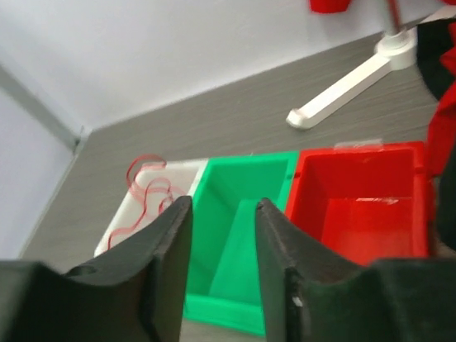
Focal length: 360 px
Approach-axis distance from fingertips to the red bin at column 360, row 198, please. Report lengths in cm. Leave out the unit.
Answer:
14.1
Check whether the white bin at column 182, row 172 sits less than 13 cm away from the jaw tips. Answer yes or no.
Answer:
no
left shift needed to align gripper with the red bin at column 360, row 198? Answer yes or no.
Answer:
no
